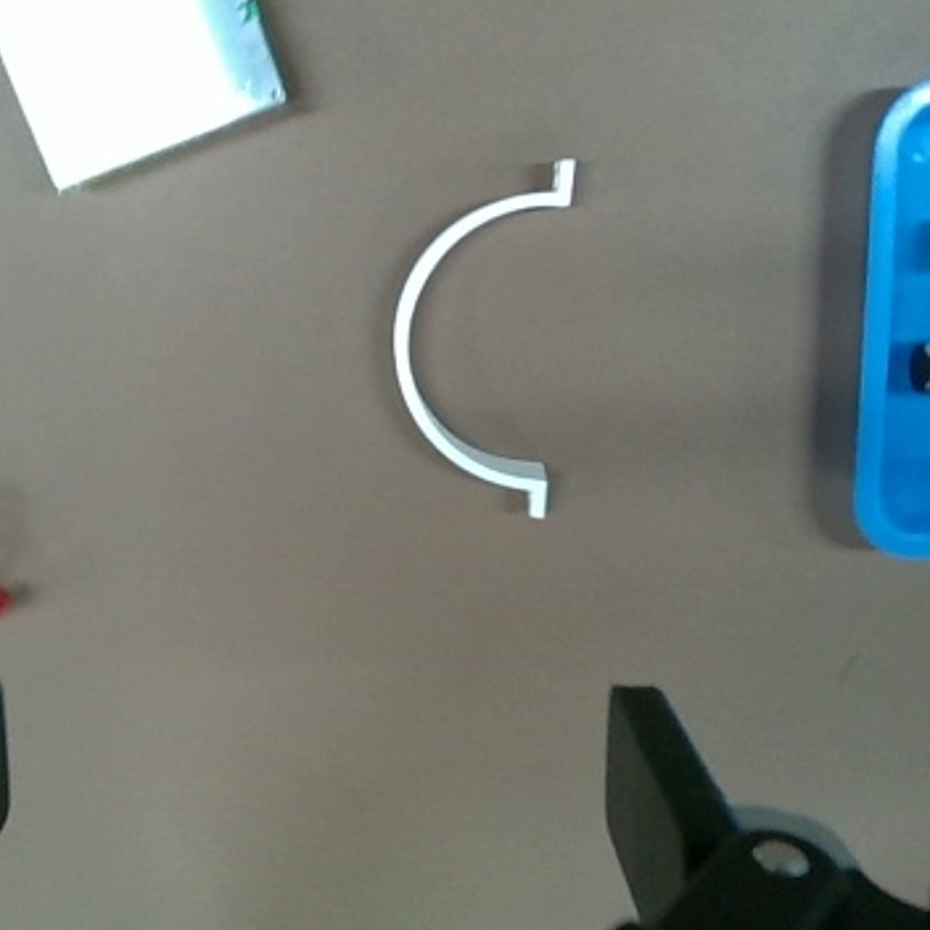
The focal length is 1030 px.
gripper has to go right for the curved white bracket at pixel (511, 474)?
yep
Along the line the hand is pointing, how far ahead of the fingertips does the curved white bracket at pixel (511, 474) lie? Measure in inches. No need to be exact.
16 inches
